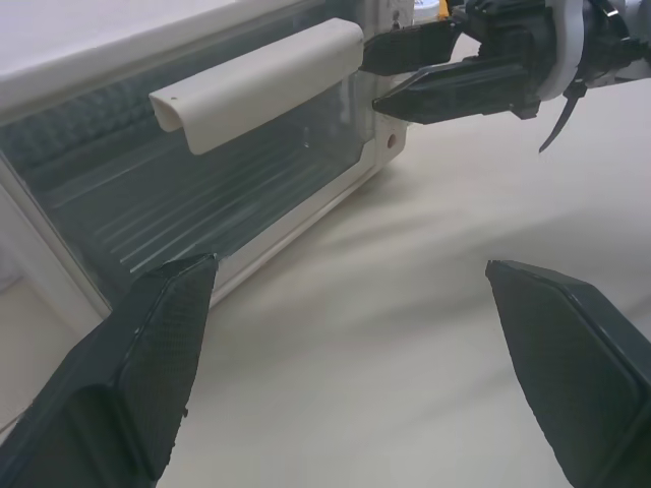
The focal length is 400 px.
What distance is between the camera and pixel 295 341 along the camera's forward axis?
0.267m

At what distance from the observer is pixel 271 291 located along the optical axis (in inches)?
11.84

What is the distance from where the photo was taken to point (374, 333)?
26.4cm

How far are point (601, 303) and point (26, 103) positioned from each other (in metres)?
0.180

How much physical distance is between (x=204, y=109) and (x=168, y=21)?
0.128 ft

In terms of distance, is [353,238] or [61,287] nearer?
[61,287]

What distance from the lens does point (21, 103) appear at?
0.139 m

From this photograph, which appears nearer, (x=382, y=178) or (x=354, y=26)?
(x=354, y=26)

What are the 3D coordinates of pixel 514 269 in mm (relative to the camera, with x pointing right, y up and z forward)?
(43, -6, 91)

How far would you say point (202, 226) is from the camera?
27.8 centimetres

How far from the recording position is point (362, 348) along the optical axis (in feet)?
0.843

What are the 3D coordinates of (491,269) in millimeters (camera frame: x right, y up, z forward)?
(43, -6, 103)

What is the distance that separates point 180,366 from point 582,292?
7.6 cm

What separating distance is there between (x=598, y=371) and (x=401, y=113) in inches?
6.49

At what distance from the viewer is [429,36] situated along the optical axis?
0.252m

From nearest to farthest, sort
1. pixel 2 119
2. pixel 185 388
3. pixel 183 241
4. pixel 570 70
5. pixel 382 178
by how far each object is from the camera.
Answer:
pixel 185 388, pixel 2 119, pixel 570 70, pixel 183 241, pixel 382 178

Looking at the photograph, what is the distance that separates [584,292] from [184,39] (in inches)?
6.91

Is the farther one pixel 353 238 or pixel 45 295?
pixel 353 238

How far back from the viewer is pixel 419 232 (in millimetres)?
329

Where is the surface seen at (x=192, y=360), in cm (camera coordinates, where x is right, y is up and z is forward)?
(-2.8, -2.4, 8.4)

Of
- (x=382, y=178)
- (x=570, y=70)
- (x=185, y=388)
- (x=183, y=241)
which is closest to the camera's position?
(x=185, y=388)

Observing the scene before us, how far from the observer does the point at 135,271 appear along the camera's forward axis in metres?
0.271

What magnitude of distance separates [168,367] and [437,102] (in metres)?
0.175
